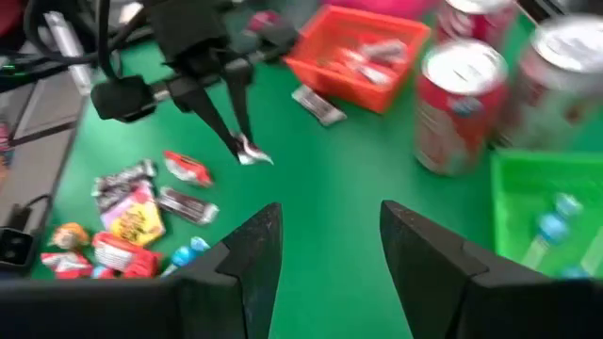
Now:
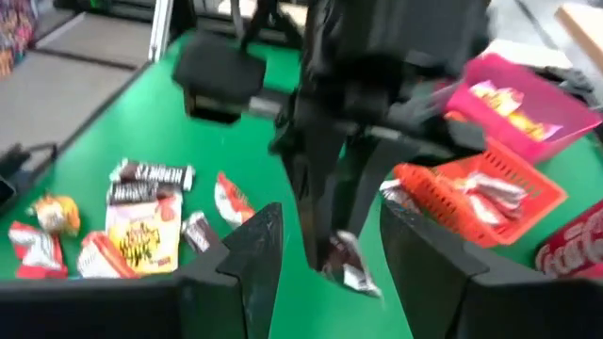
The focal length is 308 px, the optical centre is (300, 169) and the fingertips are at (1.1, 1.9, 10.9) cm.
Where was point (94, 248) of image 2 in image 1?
[102, 244]
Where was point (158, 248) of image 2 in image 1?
[145, 222]
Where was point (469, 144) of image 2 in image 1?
[281, 41]
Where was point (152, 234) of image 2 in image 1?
[137, 216]
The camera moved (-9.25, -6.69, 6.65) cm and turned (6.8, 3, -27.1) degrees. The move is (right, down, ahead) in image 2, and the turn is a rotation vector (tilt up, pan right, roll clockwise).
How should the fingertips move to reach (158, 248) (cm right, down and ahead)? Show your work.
In image 1: (145, 222)
Lens distortion: small
With the camera's turn undone = (145, 222) rotated by (-6.8, -3, 27.1) degrees = (106, 177)
Parallax in y = 177 − 248 = -71 px
Pixels from centre = 177 − 169 = 8 px
Depth = (focal length × move down − pixels from centre × move ahead) / parallax = (308 × (-6.69) − 8 × 6.65) / (-71) = (-2060.52 − 53.2) / (-71) = -2113.72 / (-71) = 29.8 cm
Right of the camera = (x − centre x) × depth / focal length = (158 − 300) × 29.8 / 308 = -13.7 cm
Down from the camera = (y − centre y) × depth / focal length = (248 − 169) × 29.8 / 308 = 7.6 cm
Offset = (right, down, depth) − fingertips = (-13.7, 7.6, 29.8) − (1.1, 1.9, 10.9) = (-14.8, 5.7, 18.9) cm
Between the fingers? no
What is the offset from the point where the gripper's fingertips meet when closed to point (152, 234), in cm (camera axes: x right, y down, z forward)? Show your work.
In image 1: (137, 216)
Lens distortion: small
With the camera's turn undone = (137, 216) rotated by (-6.8, -3, 27.1) degrees = (102, 167)
Parallax in y = 167 − 234 = -67 px
Pixels from centre = 167 − 169 = -2 px
Depth = (focal length × move down − pixels from centre × move ahead) / parallax = (308 × (-6.69) − (-2) × 6.65) / (-67) = (-2060.52 − (-13.3)) / (-67) = -2047.22 / (-67) = 30.6 cm
Right of the camera ≈ -14.9 cm
Down from the camera ≈ 6.6 cm
Offset = (right, down, depth) − fingertips = (-14.9, 6.6, 30.6) − (1.1, 1.9, 10.9) = (-16.0, 4.7, 19.7) cm
Between the fingers? no
